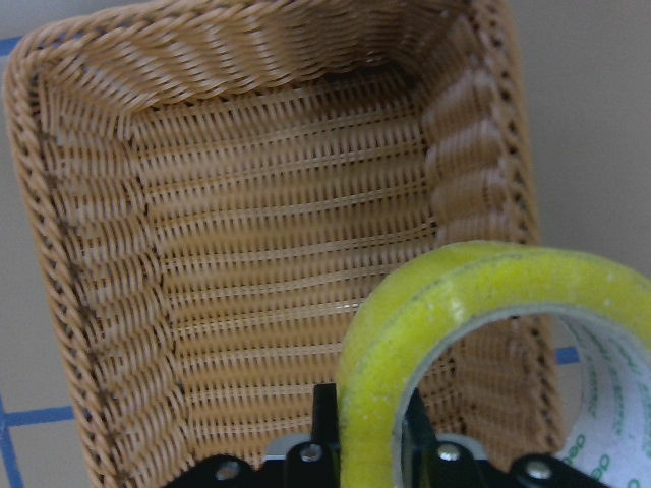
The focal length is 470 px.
[request] At what distance from the camera does the spot at x=157, y=100 appear? Roughly is fine. Tell me briefly.
[reply] Depth: 0.27 metres.
[request] How far away from the viewer does the spot at x=63, y=165 sit? Roughly is fine. Tell me briefly.
[reply] About 0.24 metres from the camera.
[request] How much distance lies between the spot at x=599, y=473 and the spot at x=386, y=176, point to point? Roughly is fine. Tell me briefly.
[reply] The distance is about 0.18 metres.
